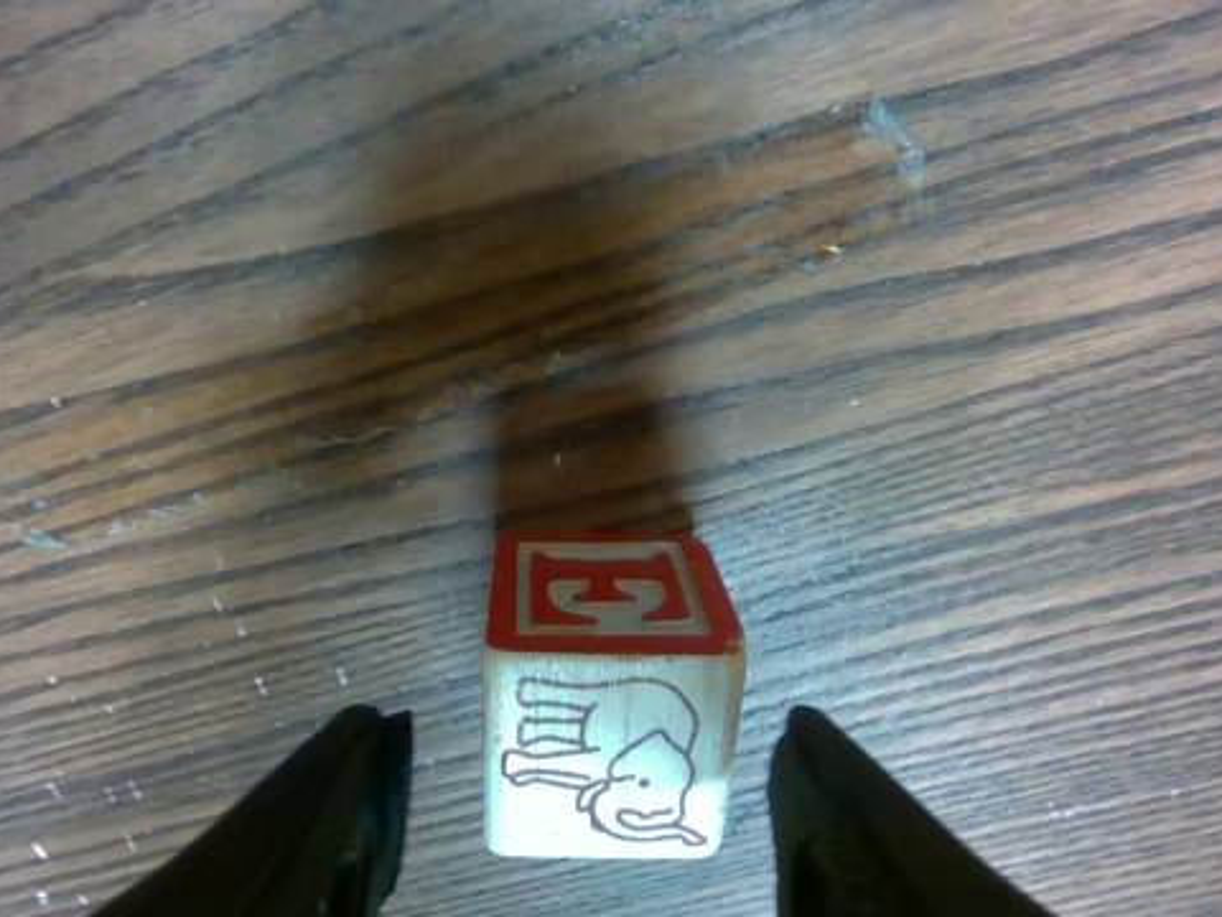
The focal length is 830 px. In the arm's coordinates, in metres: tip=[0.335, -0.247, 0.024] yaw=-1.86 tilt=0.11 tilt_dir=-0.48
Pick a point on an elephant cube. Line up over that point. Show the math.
Elephant cube: pixel (614, 627)
Spot straight below the gripper: (554, 752)
Offset right in the image ≈ 0.007 m
Offset up in the image ≈ 0.014 m
Image right, in the arm's axes = (cos(yaw), sin(yaw)) = (cos(-1.86), sin(-1.86)) = (-0.285, -0.958)
Image up, in the arm's axes = (-sin(yaw), cos(yaw)) = (0.958, -0.285)
Move = offset right × image right + offset up × image up = 0.007 × (-0.285, -0.958) + 0.014 × (0.958, -0.285) = (0.011, -0.011) m
Target = tip + move = (0.335, -0.247) + (0.011, -0.011) = (0.346, -0.258) m
Length of the move = √(0.011² + (-0.011)²) = 0.016 m
Lined up before moving (within 0.02 m)? 0.016 < 0.02, so yes
